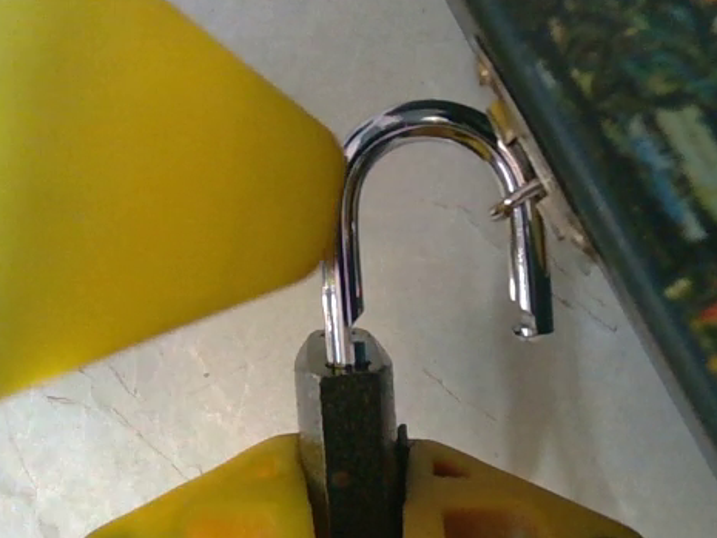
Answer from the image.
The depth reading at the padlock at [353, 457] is 71 mm.
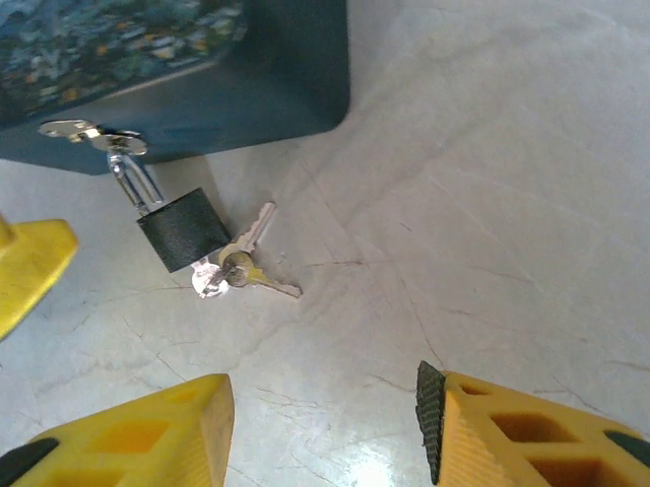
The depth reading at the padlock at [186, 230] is 176 mm.
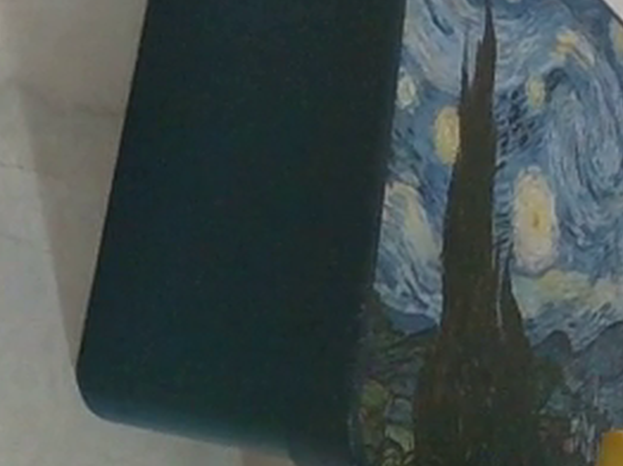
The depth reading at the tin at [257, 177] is 182 mm.
